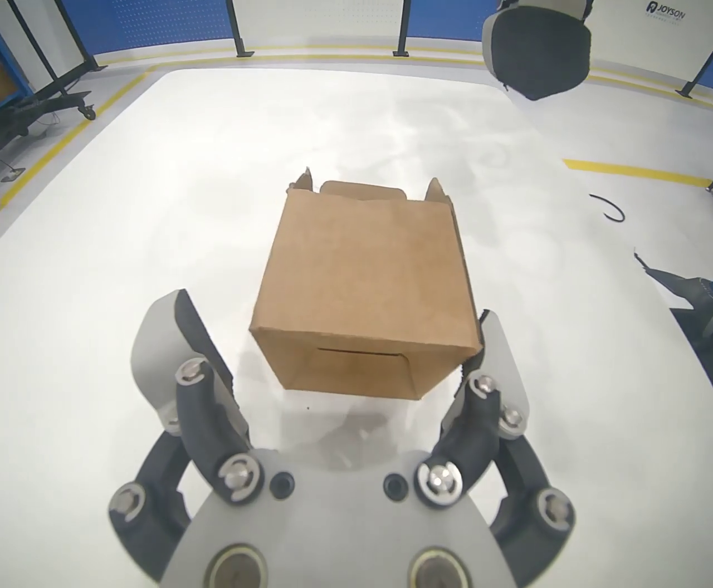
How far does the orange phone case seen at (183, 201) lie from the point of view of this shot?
I'd need a view that shows the orange phone case, and this one doesn't.
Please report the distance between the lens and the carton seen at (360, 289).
9.7 centimetres
